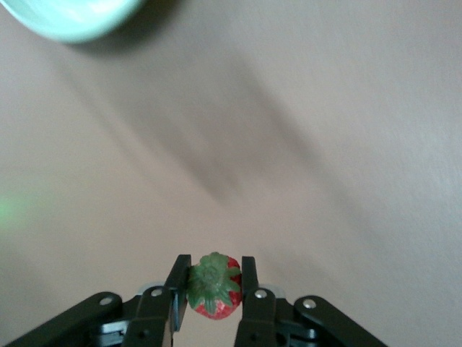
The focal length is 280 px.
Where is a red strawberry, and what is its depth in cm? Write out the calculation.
Position in the image: (214, 283)
Opposite edges: (214, 252), (214, 319)
Size in the image = 319 − 252 = 67 px
Physical size ≈ 3.2 cm
Depth = focal length × physical size / size in the image = 280 × 3.2 / 67 = 13.4 cm
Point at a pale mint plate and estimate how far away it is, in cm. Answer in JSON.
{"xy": [65, 21], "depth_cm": 21.5}
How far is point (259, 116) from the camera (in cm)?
20.3
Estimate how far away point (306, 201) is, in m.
0.211
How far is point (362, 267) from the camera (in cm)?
21.2
